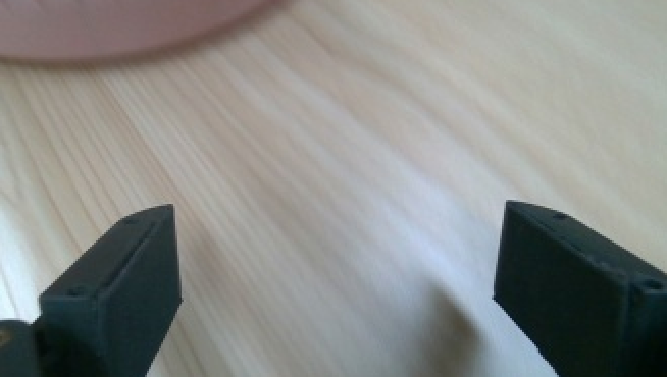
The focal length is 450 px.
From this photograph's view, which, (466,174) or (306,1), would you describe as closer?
(466,174)

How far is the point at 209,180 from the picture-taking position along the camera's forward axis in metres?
0.127

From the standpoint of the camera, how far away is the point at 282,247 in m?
0.119

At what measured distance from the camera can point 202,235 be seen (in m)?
0.119

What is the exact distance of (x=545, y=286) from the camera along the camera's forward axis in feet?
0.264

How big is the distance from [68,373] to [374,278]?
76 millimetres

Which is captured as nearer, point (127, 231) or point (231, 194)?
point (127, 231)

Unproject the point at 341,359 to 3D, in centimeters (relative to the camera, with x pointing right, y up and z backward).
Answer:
(0.2, -4.1, -10.7)

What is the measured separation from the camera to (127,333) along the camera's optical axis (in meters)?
0.065

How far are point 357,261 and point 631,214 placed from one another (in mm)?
82

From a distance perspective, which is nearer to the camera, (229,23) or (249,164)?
(249,164)

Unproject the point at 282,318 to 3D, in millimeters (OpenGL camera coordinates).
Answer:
(-13, -33, -110)

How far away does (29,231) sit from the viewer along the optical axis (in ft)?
0.375

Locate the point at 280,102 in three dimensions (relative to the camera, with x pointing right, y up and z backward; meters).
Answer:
(-0.017, 0.028, -0.144)

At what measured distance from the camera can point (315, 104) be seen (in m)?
0.145

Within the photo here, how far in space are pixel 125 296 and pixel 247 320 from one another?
1.91 inches

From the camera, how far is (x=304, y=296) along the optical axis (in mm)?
114

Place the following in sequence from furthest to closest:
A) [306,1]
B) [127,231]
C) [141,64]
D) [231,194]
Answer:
[306,1], [141,64], [231,194], [127,231]

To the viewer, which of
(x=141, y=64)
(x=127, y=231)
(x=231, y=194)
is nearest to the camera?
(x=127, y=231)

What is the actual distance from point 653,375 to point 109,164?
0.432 feet

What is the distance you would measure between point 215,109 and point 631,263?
0.377 feet

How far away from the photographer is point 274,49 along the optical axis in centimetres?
15.5

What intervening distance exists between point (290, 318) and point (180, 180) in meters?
0.051
